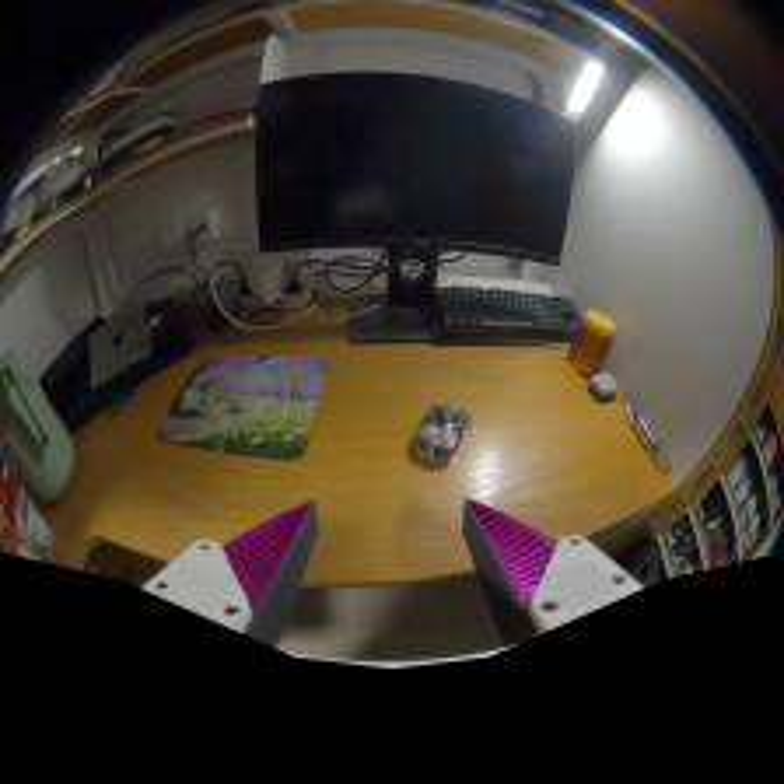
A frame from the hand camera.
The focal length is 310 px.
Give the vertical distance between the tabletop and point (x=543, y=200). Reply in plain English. It's 30.3cm up.
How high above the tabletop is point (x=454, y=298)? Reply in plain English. It's 6.7cm up.
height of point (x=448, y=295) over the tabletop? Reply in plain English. It's 6.8cm up.
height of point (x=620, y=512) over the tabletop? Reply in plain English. It's 0.0cm up.
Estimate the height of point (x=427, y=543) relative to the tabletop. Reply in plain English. It's 0.0cm up.
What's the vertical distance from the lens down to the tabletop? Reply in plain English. The camera is at 32.7cm.
